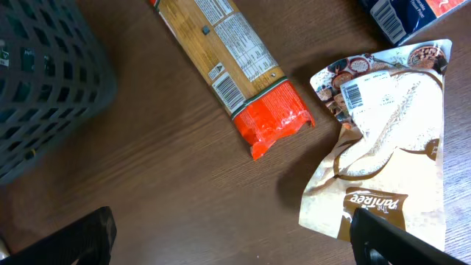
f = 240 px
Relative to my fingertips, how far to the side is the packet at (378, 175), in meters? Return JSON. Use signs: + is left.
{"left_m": -0.159}

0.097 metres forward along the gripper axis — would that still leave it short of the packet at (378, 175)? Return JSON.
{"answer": true}

